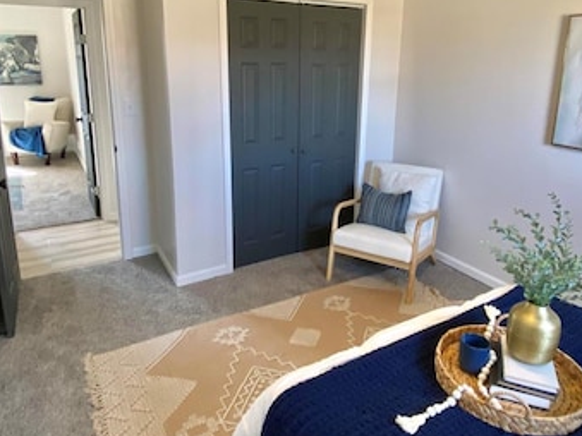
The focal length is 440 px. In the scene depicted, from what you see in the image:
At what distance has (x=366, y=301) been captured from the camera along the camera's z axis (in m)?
3.08

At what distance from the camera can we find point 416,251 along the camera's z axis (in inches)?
117

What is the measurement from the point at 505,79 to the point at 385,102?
1065 millimetres

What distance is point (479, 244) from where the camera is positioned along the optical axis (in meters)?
3.28

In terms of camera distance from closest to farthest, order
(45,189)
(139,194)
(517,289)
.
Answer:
1. (517,289)
2. (139,194)
3. (45,189)

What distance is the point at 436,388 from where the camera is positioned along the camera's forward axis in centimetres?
139

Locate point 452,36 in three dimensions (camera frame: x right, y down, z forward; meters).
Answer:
(1.20, -1.35, 3.10)

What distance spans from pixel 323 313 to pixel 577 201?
1686mm

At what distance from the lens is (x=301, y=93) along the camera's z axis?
11.0ft

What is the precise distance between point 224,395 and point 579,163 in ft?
7.70

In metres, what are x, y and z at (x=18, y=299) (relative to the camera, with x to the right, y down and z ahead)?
(-1.74, 0.49, 2.98)

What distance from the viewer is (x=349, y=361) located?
1498 millimetres

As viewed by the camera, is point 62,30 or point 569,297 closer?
point 569,297

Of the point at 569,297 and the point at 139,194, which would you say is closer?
the point at 569,297

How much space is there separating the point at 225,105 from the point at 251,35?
0.54 m

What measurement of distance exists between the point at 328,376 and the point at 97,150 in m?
3.60

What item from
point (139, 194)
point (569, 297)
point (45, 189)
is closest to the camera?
point (569, 297)

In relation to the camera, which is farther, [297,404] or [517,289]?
[517,289]

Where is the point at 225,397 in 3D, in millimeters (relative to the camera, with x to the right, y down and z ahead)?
(-305, 829, 2256)

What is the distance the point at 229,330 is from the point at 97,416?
82 centimetres

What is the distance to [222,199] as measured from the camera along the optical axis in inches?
128

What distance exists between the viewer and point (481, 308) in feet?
5.89

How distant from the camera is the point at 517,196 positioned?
2.95 metres
